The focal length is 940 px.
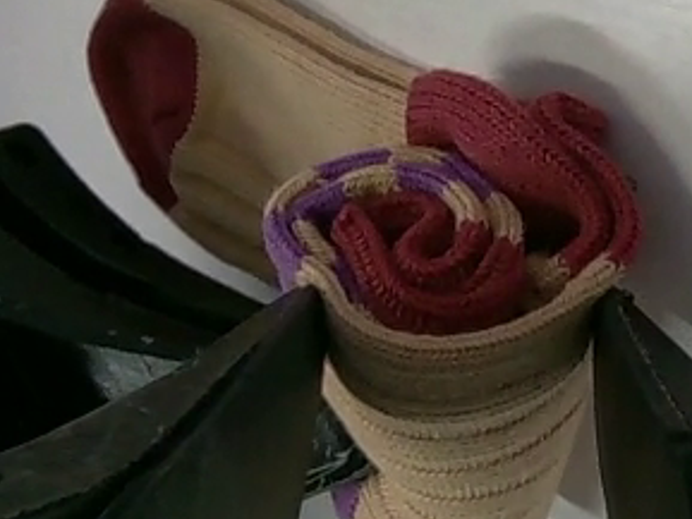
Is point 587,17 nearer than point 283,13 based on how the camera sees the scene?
Yes

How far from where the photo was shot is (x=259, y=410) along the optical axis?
0.373ft

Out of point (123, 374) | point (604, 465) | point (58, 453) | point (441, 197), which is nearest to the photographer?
point (58, 453)

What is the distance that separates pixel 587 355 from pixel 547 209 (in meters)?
0.024

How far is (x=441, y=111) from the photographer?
152 mm

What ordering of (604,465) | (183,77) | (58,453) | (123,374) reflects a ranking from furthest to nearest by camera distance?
(183,77), (123,374), (604,465), (58,453)

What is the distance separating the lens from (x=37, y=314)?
0.636 feet

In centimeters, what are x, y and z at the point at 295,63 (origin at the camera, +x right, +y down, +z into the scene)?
(-1.0, -4.1, 19.7)

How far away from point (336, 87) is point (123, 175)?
19.0cm

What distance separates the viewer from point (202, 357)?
0.116 metres

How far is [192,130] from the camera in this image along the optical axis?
23.8 centimetres

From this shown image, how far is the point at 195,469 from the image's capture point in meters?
0.091

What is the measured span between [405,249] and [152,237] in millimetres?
231

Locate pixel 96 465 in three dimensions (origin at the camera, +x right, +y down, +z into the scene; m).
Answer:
(-0.021, 0.017, 0.085)

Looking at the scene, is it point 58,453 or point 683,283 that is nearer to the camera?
point 58,453

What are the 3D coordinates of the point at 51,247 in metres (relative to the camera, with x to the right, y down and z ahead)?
(-0.063, -0.003, 0.217)

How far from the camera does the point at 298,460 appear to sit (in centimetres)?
13.3

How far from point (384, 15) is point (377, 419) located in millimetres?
79

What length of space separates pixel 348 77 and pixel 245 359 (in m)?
0.087

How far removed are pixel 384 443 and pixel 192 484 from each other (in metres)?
0.066

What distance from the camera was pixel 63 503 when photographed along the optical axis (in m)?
0.072

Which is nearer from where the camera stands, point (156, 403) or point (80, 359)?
point (156, 403)

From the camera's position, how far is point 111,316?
0.651 ft
